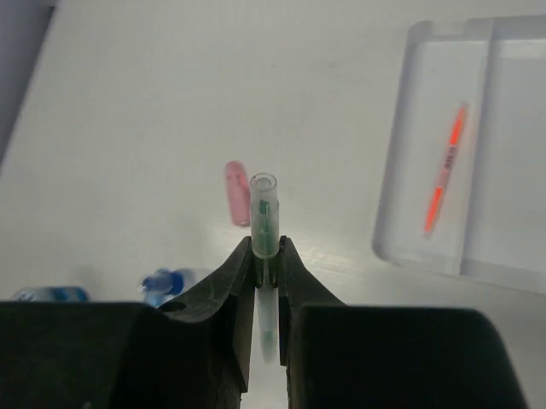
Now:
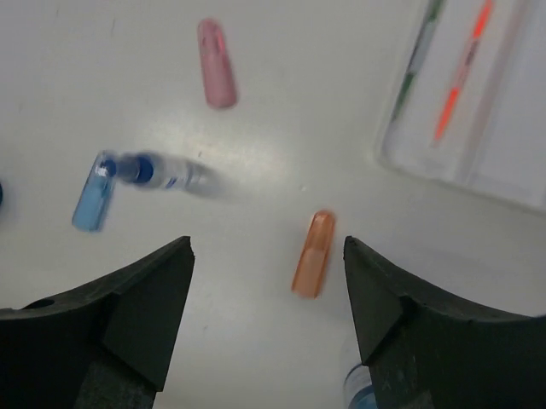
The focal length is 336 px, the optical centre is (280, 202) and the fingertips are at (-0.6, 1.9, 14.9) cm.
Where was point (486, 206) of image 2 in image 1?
[494, 293]
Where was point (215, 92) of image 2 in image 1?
[237, 215]
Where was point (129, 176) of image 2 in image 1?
[164, 290]
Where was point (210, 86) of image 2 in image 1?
[234, 210]
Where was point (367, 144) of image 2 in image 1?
[366, 242]
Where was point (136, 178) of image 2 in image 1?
[169, 291]
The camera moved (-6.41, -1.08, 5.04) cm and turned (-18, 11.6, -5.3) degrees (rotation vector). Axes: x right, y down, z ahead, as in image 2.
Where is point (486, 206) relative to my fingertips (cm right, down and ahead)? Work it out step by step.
In image 1: (494, 293)
Lens distortion: small
With the camera's turn undone = (494, 293) rotated by (18, -11.6, 5.3) degrees = (399, 196)
Disparity in x = 399 - 486 = -87 px
Pixels from centre = 399 - 280 = 119 px
Depth = (focal length · move right - pixels from centre · move ahead) / disparity = (336 · (-6.41) - 119 · 5.04) / (-87) = (-2153.76 - 599.76) / (-87) = -2753.52 / (-87) = 31.6 cm
Right of the camera ≈ 19.6 cm
Down from the camera ≈ 0.4 cm
From the fingertips = (right, down, depth) - fingertips = (19.6, 0.4, 31.6) - (-0.6, 1.9, 14.9) = (20.2, -1.5, 16.7) cm
If I closed now, would that point be between the fingertips? no
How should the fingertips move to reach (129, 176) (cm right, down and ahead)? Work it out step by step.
In image 1: (164, 290)
Lens distortion: small
With the camera's turn undone = (164, 290) rotated by (18, -11.6, 5.3) degrees = (82, 170)
Disparity in x = 82 - 129 = -47 px
Pixels from centre = 82 - 280 = -198 px
Depth = (focal length · move right - pixels from centre · move ahead) / disparity = (336 · (-6.41) - (-198) · 5.04) / (-47) = (-2153.76 - (-997.92)) / (-47) = -1155.84 / (-47) = 24.6 cm
Right of the camera = (x - centre x) · depth / focal length = (129 - 280) · 24.6 / 336 = -11.1 cm
Down from the camera = (y - centre y) · depth / focal length = (176 - 202) · 24.6 / 336 = -1.9 cm
From the fingertips = (right, down, depth) - fingertips = (-11.1, -1.9, 24.6) - (-0.6, 1.9, 14.9) = (-10.5, -3.8, 9.7) cm
If I closed now, would that point be between the fingertips? no
